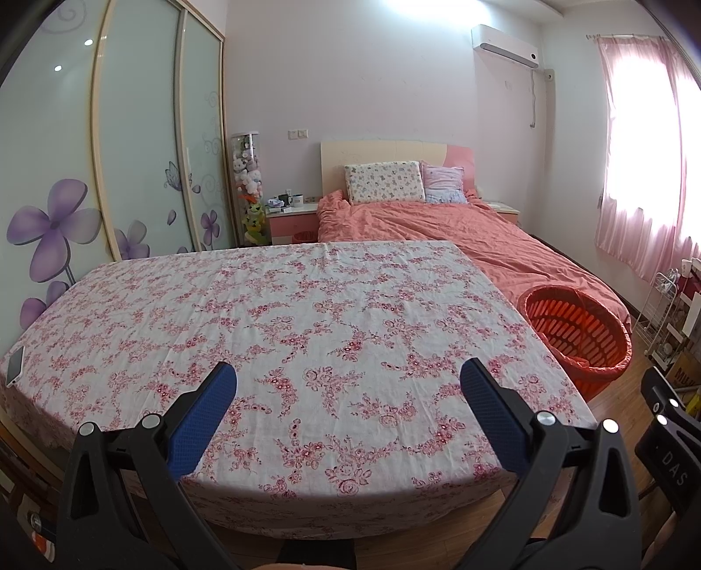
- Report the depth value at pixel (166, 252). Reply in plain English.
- I'd say 1.31 metres.
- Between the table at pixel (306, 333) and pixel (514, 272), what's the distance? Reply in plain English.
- Roughly 1.11 metres in a straight line.
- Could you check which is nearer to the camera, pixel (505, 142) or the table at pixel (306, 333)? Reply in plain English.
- The table at pixel (306, 333) is nearer the lens.
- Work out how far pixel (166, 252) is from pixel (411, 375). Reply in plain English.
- About 1.55 metres.
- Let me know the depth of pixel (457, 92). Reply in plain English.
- Its depth is about 2.03 metres.
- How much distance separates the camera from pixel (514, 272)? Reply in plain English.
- Maybe 1.10 metres.
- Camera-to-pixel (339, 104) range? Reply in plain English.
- I'd say 2.04 metres.
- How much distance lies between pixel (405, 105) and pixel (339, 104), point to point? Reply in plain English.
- Just about 0.62 metres.
